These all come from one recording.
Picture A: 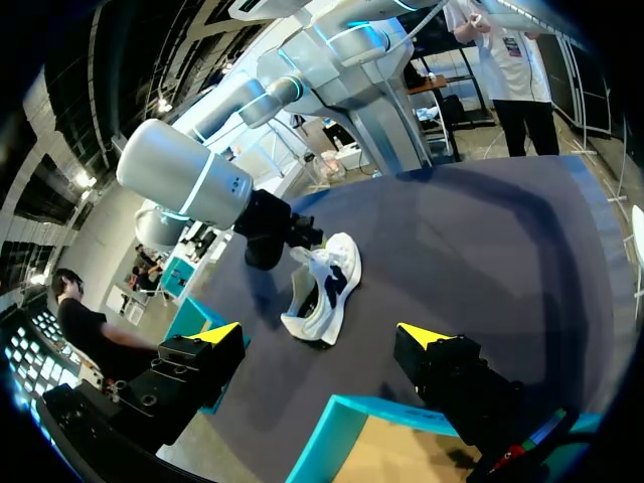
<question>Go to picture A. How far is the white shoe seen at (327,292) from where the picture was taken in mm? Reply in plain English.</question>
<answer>Approximately 431 mm.</answer>
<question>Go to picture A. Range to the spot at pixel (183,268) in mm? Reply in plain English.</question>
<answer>I'd say 1427 mm.</answer>
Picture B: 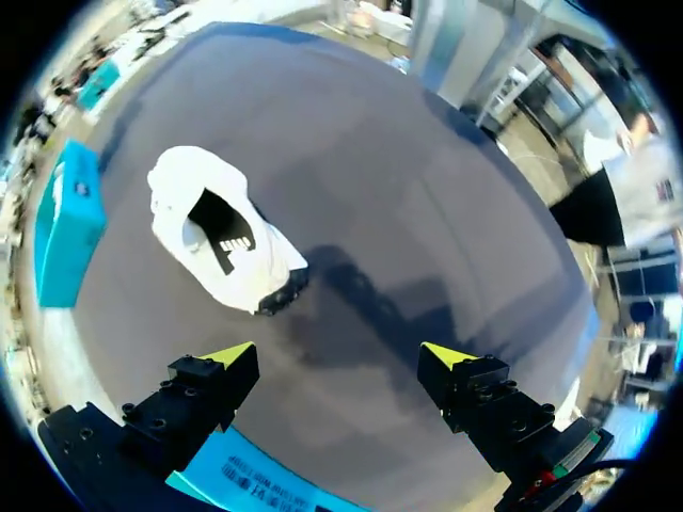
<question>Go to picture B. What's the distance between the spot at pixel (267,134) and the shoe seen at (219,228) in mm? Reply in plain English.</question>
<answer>Around 170 mm.</answer>
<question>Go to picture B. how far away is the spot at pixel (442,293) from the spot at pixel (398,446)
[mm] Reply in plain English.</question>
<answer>Just about 235 mm.</answer>
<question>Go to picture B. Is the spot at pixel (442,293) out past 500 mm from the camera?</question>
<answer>no</answer>
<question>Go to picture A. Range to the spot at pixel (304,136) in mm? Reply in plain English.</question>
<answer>That's 3122 mm.</answer>
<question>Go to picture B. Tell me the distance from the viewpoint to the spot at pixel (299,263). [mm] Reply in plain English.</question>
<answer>Somewhere near 256 mm.</answer>
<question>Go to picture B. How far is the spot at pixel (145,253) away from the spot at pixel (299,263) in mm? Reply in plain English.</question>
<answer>I get 276 mm.</answer>
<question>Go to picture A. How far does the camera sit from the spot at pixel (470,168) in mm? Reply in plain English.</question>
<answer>Close to 477 mm.</answer>
